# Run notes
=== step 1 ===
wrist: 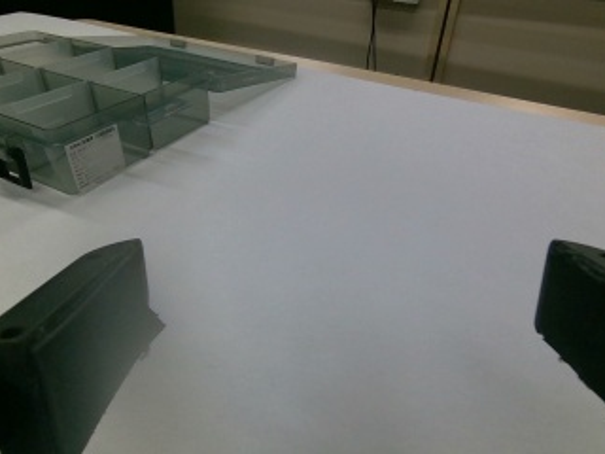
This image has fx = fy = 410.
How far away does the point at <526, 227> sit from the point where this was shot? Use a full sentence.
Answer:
The point at <526, 227> sits 225 mm from the camera.
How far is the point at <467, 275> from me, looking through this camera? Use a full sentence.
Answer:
The image puts the point at <467, 275> at a depth of 193 mm.
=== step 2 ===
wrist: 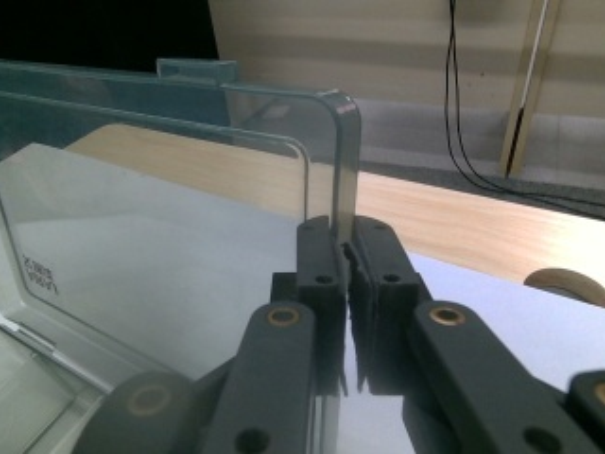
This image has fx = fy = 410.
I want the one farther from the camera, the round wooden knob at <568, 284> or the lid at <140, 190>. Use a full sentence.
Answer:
When the round wooden knob at <568, 284> and the lid at <140, 190> are compared by camera distance, the farther is the round wooden knob.
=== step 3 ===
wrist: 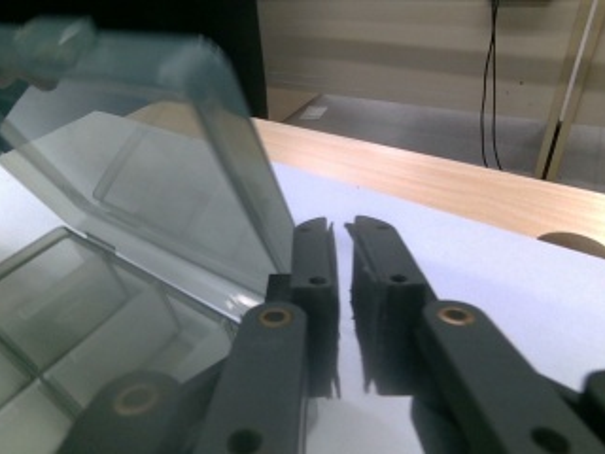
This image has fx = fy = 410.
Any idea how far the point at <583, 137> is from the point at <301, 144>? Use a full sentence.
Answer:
The direct distance between the point at <583, 137> and the point at <301, 144> works out to 1578 mm.
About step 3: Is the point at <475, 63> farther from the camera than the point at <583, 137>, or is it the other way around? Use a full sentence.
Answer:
Between the point at <583, 137> and the point at <475, 63>, the one that lies farther from the camera is the point at <583, 137>.
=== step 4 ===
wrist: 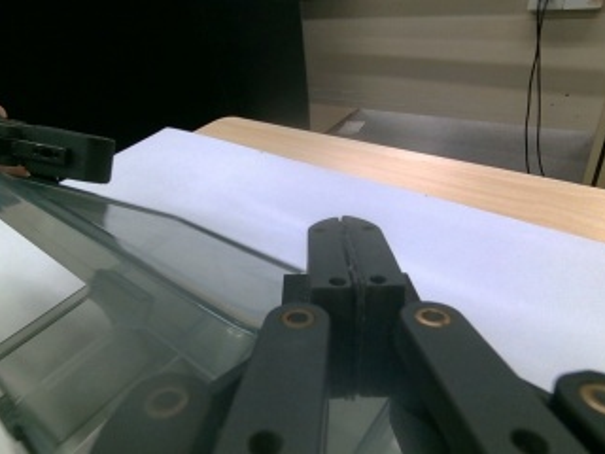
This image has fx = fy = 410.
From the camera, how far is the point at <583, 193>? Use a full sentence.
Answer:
The camera sees the point at <583, 193> at a depth of 350 mm.
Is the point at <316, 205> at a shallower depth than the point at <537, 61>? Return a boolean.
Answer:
True
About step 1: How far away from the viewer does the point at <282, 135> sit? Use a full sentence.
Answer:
In camera coordinates, the point at <282, 135> has a depth of 306 mm.
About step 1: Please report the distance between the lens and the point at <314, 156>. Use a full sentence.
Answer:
Looking through the camera, the point at <314, 156> is about 281 mm away.
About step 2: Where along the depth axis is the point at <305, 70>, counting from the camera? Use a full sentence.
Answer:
The point at <305, 70> appears at a camera distance of 1451 mm.
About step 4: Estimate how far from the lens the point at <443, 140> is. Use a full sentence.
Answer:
Measured from the camera, the point at <443, 140> is 1748 mm away.
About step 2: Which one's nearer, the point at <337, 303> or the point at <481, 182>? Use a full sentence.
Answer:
Of the point at <337, 303> and the point at <481, 182>, the shallower in depth is the point at <337, 303>.
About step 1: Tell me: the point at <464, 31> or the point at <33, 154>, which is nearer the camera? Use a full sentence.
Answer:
Comparing how far the point at <464, 31> and the point at <33, 154> are from the camera, the nearer is the point at <33, 154>.
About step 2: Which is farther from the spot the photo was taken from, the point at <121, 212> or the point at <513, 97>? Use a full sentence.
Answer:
Comparing how far the point at <121, 212> and the point at <513, 97> are from the camera, the farther is the point at <513, 97>.
